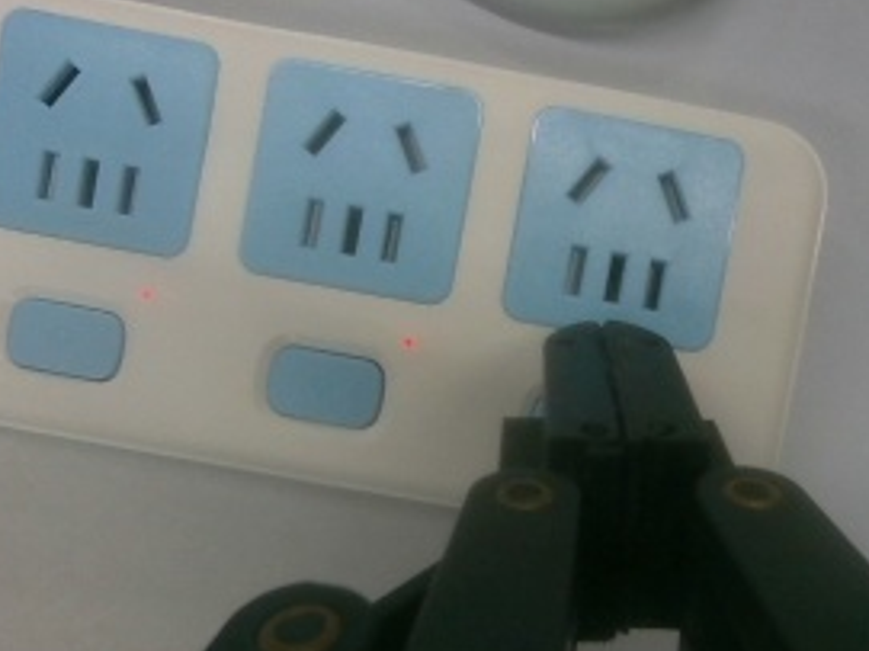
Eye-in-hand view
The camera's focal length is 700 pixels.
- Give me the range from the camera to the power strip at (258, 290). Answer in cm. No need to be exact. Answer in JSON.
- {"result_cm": 11}
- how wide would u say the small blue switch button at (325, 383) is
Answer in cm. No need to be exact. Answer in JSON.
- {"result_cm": 1}
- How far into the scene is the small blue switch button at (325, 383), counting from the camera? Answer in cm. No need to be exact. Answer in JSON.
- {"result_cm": 11}
